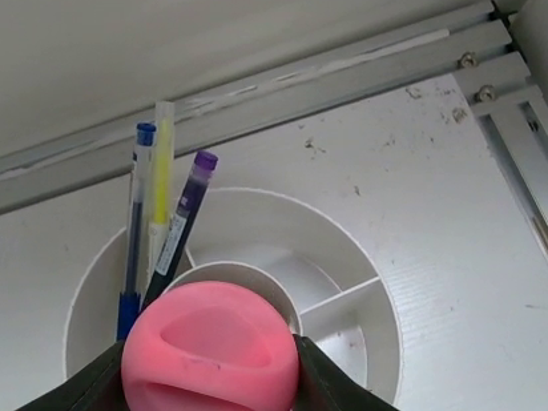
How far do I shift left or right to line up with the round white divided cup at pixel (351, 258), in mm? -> 63 millimeters to the right
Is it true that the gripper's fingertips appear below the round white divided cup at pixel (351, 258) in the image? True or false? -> true
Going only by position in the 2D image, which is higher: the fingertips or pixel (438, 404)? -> the fingertips
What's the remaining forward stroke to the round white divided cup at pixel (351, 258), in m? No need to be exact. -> 0.09 meters
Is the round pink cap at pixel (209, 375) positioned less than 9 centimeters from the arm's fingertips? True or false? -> true
